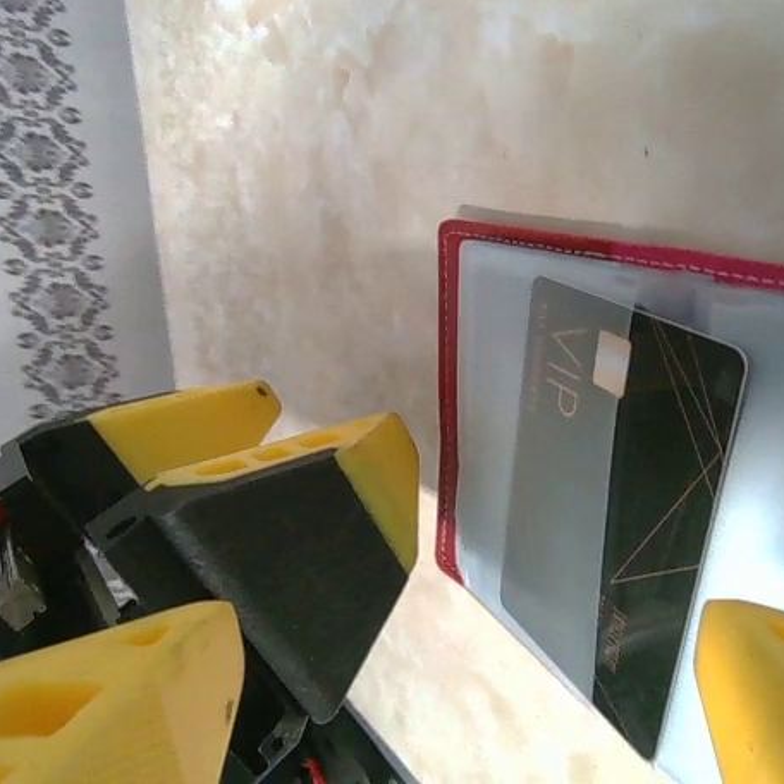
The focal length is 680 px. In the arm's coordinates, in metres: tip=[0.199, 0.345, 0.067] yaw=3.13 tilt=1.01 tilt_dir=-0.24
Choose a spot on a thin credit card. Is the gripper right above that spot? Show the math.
Thin credit card: at (630, 396)
Where the gripper would land: (690, 544)
Offset right in the picture ≈ -0.016 m
Offset up in the picture ≈ 0.024 m
Picture right, in the arm's axes = (cos(yaw), sin(yaw)) = (cos(3.13), sin(3.13)) = (-1.000, 0.012)
Picture up, in the arm's axes = (-sin(yaw), cos(yaw)) = (-0.012, -1.000)
Move = offset right · picture right + offset up · picture up = -0.016 · (-1.000, 0.012) + 0.024 · (-0.012, -1.000) = (0.016, -0.024) m
Goal = tip + move = (0.199, 0.345) + (0.016, -0.024) = (0.215, 0.321) m
Distance to move = √(0.016² + (-0.024)²) = 0.029 m
Lined up (within 0.02 m)? 0.029 ≥ 0.02, so no
